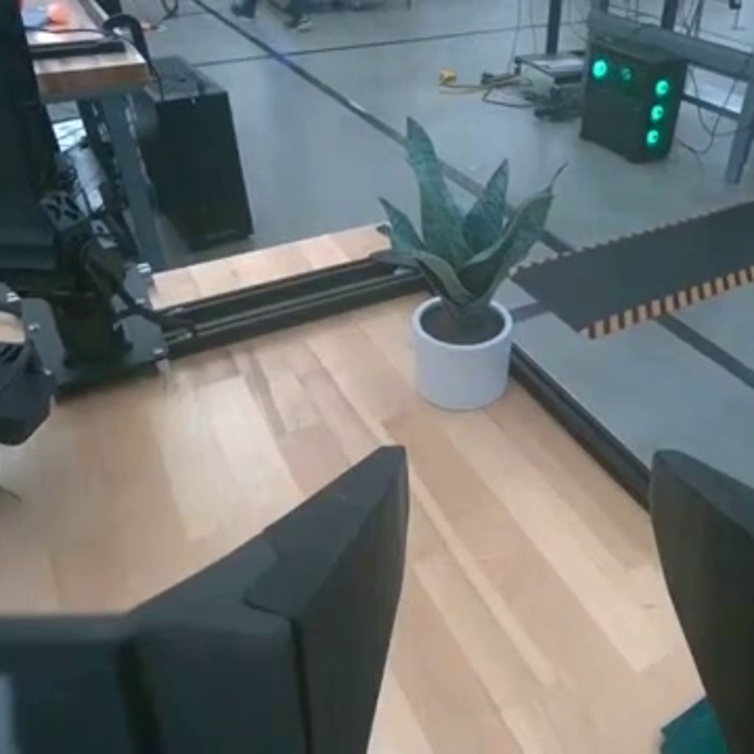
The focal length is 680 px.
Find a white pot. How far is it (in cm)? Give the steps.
Position in the image: (461, 378)
Edges: (415, 353), (509, 353)
Apparent size = 509 - 415 = 94 px
Actual size ≈ 9.0 cm
Distance = focal length * actual size / apparent size = 680 * 9.0 / 94 = 65.1 cm
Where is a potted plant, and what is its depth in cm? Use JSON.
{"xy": [466, 250], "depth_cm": 57.8}
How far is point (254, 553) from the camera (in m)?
0.071
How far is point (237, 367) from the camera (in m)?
0.712
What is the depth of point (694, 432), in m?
1.955
